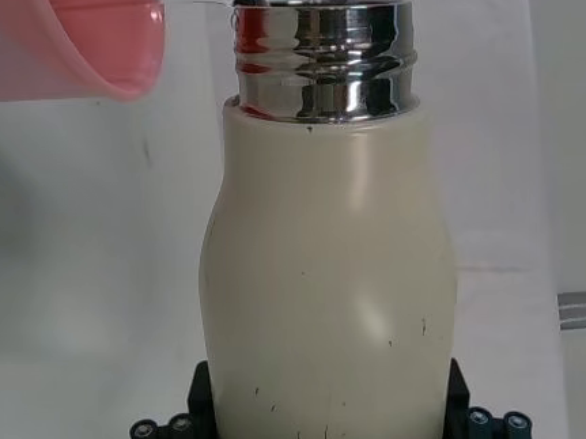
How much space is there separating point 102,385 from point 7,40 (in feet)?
0.640

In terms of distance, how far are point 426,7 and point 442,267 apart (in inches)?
17.74

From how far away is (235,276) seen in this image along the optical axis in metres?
0.129

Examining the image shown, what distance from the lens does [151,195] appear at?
1.098 feet

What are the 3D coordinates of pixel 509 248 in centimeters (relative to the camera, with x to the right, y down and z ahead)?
(21.1, 2.8, 51.8)

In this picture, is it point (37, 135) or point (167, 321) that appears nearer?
point (37, 135)

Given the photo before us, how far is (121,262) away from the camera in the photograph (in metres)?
0.289

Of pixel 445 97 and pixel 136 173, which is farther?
pixel 445 97

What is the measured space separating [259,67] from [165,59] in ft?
0.953

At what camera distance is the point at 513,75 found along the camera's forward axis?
1.672 feet

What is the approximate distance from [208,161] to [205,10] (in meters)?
0.148

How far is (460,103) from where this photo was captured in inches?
20.27

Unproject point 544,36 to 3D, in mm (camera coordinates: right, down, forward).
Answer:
(353, -258, 731)

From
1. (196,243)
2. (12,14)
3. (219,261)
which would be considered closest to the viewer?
(12,14)

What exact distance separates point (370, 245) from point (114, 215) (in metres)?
0.202

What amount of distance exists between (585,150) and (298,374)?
0.739 m

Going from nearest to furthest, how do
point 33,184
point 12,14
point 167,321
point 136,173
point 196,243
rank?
point 12,14 → point 33,184 → point 136,173 → point 167,321 → point 196,243

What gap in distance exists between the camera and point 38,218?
0.223 metres

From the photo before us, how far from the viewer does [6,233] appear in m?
0.203

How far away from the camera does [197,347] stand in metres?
0.386

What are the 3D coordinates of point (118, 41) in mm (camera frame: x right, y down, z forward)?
(-48, -49, 147)

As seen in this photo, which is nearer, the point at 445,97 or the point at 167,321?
the point at 167,321

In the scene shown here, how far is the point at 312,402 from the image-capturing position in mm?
131
